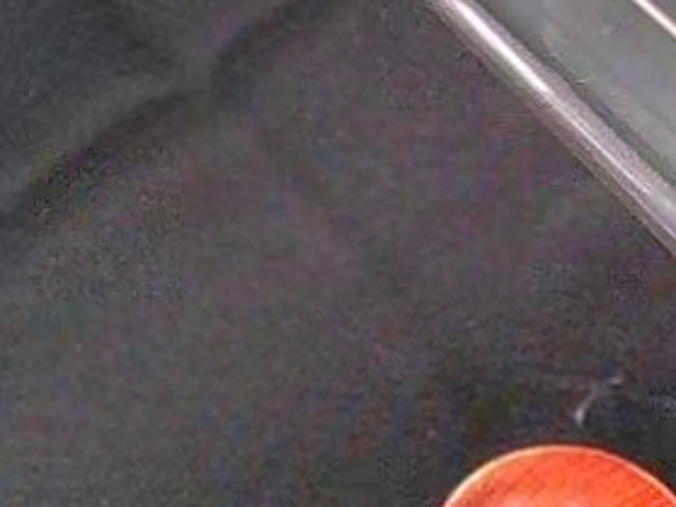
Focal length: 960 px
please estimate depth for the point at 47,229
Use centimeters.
About 26.8cm.
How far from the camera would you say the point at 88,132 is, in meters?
About 0.279m from the camera.
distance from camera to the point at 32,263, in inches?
Somewhere near 10.4in.
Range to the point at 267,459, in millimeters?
Close to 230mm.
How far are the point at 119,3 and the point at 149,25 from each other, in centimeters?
Straight line: 1.3cm.
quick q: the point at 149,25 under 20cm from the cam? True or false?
False
